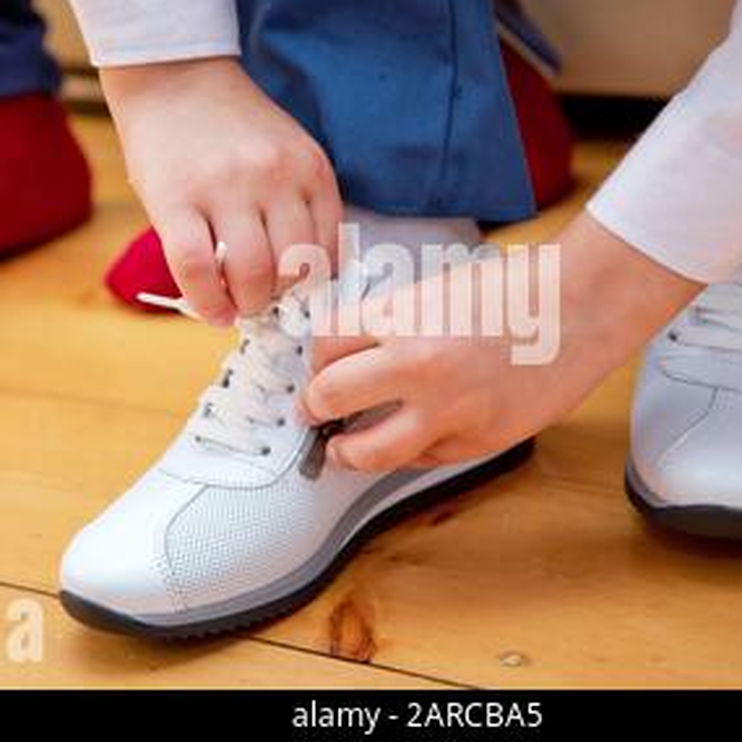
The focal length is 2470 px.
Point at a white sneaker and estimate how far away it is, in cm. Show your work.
Pixel: (243, 503)
Edge pixels: (76, 618), (529, 446)
Span in pixels = sqrt((529 - 76)^2 + (618 - 446)^2) = 485 px
Actual span ≈ 20.9 cm
Distance from the camera = focal length * actual span / span in pixels = 2470 * 20.9 / 485 = 106.4 cm
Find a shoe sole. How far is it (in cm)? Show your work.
Pixel: (305, 587)
Edge pixels: (97, 628), (529, 451)
Span in pixels = sqrt((529 - 97)^2 + (628 - 451)^2) = 467 px
Actual span ≈ 19.5 cm
Distance from the camera = focal length * actual span / span in pixels = 2470 * 19.5 / 467 = 103.1 cm
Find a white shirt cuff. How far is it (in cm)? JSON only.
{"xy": [152, 1], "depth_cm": 107.6}
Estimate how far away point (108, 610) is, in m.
1.026
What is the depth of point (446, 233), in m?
1.132
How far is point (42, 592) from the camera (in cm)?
108.8
